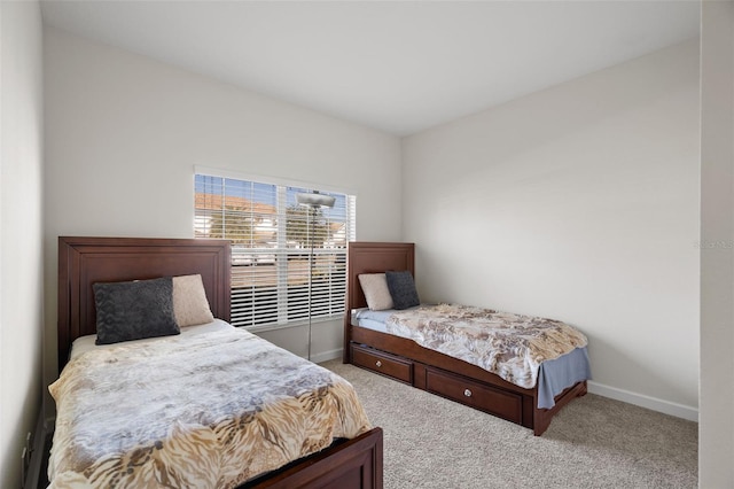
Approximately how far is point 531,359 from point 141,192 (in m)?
3.23

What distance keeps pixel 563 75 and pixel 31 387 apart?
14.7 ft

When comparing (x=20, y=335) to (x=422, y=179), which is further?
(x=422, y=179)

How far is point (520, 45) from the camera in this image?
8.69 feet

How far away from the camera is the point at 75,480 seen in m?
1.00

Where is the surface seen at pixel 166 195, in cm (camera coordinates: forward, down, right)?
(289, -41, -168)

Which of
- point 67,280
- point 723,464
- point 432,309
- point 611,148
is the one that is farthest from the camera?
point 432,309

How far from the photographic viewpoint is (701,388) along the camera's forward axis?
80 cm

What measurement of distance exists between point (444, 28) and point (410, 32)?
0.80 feet

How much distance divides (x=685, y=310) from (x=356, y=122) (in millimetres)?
3617

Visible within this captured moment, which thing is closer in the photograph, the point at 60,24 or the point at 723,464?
the point at 723,464

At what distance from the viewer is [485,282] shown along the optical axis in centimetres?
384

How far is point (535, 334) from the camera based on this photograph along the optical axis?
2.72 m

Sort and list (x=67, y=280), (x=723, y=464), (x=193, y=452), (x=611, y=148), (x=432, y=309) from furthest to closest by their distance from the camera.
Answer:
(x=432, y=309) > (x=611, y=148) > (x=67, y=280) > (x=193, y=452) > (x=723, y=464)

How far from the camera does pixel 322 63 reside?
9.54 feet

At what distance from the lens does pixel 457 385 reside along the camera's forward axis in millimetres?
2867

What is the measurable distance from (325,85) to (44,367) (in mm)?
3138

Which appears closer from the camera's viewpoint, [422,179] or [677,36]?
[677,36]

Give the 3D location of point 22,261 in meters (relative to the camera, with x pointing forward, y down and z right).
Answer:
(1.58, 0.08, -1.58)

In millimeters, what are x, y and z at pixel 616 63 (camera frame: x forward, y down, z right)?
(2926, -1536, 2121)

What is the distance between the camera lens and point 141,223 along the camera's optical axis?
2.77m

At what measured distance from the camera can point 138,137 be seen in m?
2.76

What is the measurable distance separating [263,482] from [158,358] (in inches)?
40.8
